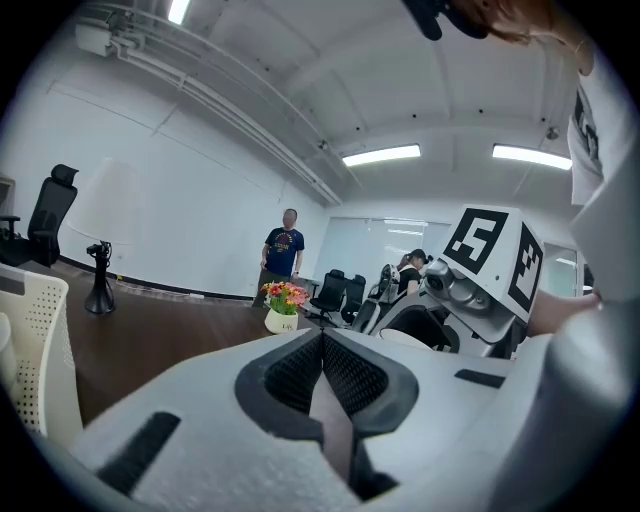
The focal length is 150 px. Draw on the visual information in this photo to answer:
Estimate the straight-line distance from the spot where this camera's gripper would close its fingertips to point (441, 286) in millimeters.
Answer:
105

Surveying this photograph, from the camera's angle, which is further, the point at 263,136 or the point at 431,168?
the point at 431,168

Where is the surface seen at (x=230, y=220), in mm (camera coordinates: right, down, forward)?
(-1498, -571, 2289)

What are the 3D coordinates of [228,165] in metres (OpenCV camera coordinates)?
(-1.513, -1.481, 2.065)

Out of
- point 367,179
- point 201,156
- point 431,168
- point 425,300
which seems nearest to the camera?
point 425,300

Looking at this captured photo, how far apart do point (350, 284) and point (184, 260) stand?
2746mm

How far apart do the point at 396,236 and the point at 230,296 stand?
326.9cm

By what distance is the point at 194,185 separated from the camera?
1.750 metres

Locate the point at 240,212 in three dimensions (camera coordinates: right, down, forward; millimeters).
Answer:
(-1374, -729, 2394)

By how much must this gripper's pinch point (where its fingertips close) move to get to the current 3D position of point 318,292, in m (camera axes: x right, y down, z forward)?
(-0.031, 0.792, 3.147)

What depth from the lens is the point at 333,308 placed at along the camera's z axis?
250.6cm

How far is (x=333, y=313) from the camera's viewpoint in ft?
9.585

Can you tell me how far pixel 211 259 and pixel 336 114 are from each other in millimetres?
3390

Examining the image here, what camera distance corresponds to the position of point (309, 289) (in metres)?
3.346

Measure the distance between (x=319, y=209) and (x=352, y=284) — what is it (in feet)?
7.091

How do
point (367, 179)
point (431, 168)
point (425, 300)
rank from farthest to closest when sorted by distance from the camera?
1. point (367, 179)
2. point (431, 168)
3. point (425, 300)

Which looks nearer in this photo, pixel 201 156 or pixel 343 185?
pixel 201 156

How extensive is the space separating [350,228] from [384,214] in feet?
2.629

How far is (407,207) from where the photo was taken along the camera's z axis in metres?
2.612

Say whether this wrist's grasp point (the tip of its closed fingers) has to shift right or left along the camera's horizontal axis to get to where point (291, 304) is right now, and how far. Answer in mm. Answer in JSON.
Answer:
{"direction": "left", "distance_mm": 102}

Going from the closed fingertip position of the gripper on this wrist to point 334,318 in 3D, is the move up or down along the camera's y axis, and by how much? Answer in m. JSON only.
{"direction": "down", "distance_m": 1.232}

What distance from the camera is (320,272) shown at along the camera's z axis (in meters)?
3.509

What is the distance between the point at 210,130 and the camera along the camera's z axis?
1.678 m

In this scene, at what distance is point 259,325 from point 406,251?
2.665 meters

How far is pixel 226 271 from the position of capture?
7.753ft

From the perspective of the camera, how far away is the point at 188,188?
1696mm

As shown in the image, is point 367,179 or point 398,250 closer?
point 398,250
